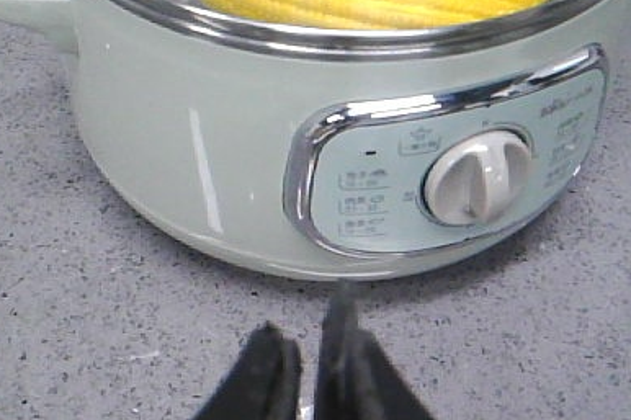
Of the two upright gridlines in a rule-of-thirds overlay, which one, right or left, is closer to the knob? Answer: right
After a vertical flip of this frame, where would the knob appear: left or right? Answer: right
